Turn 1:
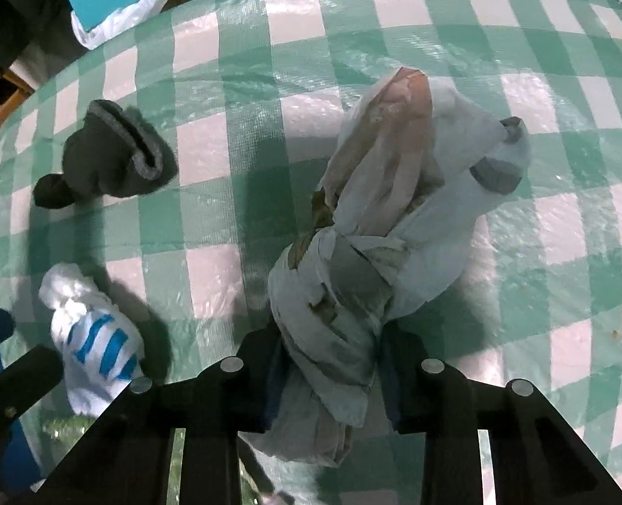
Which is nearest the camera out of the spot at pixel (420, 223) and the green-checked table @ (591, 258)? When the spot at pixel (420, 223) and the green-checked table @ (591, 258) are compared by distance to the camera, the closer is the spot at pixel (420, 223).
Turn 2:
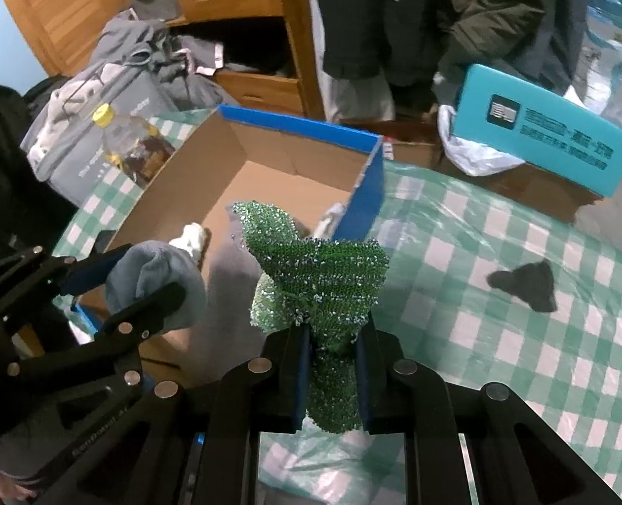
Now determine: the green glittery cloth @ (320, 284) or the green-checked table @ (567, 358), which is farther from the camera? Of the two, the green glittery cloth @ (320, 284) and the green-checked table @ (567, 358), the farther is the green-checked table.
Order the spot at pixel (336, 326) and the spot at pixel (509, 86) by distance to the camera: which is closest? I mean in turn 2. Looking at the spot at pixel (336, 326) and the spot at pixel (509, 86), the camera sits closer to the spot at pixel (336, 326).
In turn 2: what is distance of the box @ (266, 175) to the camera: From where the picture was taken, the box @ (266, 175) is about 42.5 cm away.
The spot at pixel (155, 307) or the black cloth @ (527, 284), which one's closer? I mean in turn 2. Measured from the camera, the closer of the black cloth @ (527, 284) and the spot at pixel (155, 307) is the spot at pixel (155, 307).
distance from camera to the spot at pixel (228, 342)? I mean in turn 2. The distance from the camera to the spot at pixel (228, 342) comes out to 31.8 cm.
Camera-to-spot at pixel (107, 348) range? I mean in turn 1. Measured from the camera, the spot at pixel (107, 348) is 11.0 cm away.
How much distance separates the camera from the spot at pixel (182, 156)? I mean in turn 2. The camera sees the spot at pixel (182, 156) at a depth of 33.9 cm.
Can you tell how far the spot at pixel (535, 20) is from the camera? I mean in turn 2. The distance from the camera to the spot at pixel (535, 20) comes out to 24.5 cm.
